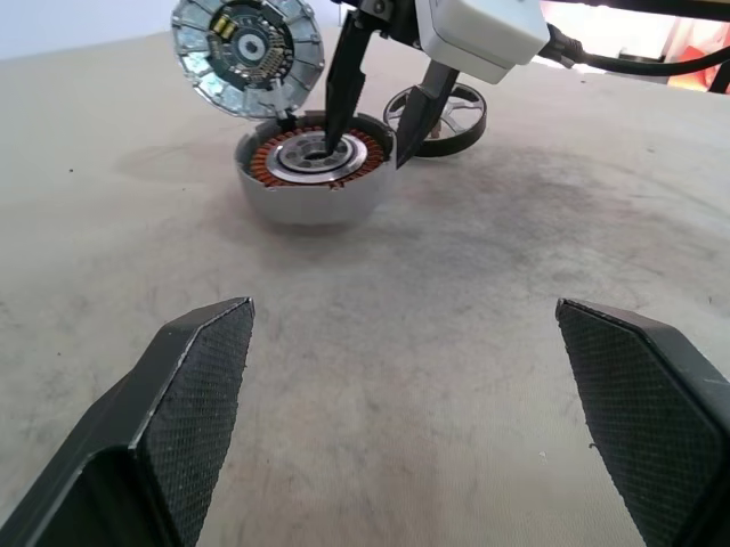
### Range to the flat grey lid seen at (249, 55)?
roughly 23.6 centimetres

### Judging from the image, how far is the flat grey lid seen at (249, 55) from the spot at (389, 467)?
roughly 21.4 centimetres

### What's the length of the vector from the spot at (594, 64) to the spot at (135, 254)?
roughly 24.7 centimetres

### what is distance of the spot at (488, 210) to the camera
roughly 28.5 centimetres

